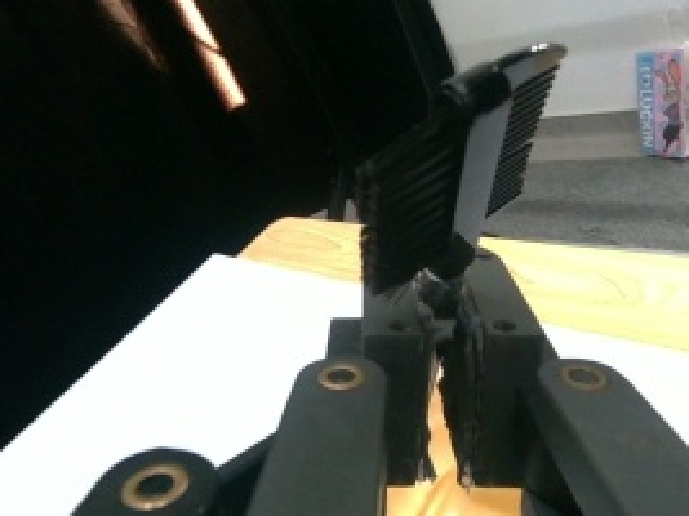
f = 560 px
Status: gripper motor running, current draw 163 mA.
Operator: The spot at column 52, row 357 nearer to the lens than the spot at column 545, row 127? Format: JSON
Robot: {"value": true}
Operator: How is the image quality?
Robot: Slightly blurry and grainy, with strong contrast.
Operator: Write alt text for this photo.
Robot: A robotic gripper holding a black brush with a comb edge above a white and wood-toned table.
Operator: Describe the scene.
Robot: A black gripper holds a dark tool with bristles on one side and comb-like teeth on the other. Below it is a white surface with a light wood-look edge. The left side is very dark, and a colourful printed box sits in the background at the right, near a pale wall.
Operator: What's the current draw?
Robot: 163 mA
